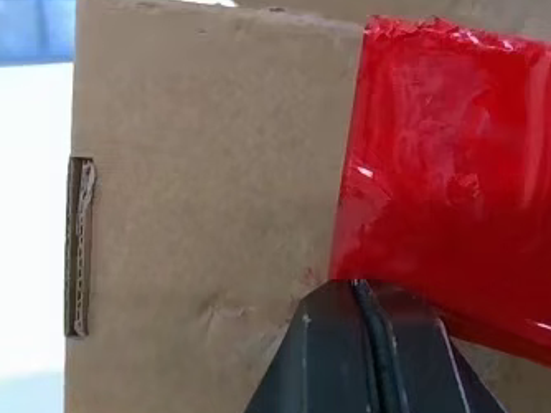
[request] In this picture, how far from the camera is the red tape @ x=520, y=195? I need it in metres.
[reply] 0.088 m
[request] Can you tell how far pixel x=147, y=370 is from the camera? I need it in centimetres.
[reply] 11.1 cm
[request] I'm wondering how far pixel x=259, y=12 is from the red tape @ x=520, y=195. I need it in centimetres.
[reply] 4.7 cm
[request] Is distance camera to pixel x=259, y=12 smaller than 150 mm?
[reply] yes
